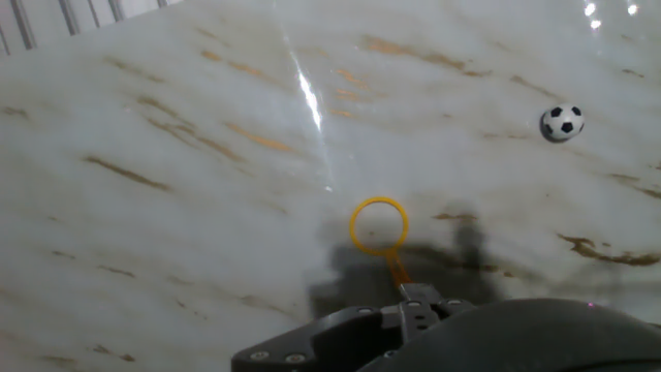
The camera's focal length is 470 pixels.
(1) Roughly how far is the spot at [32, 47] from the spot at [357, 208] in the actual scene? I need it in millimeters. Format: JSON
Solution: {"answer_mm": 351}
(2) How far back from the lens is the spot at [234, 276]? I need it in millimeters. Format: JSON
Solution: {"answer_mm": 465}
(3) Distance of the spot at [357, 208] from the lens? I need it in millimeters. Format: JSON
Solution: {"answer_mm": 464}
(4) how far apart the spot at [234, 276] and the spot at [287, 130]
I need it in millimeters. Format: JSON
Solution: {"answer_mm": 154}
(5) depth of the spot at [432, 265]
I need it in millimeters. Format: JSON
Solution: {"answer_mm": 472}
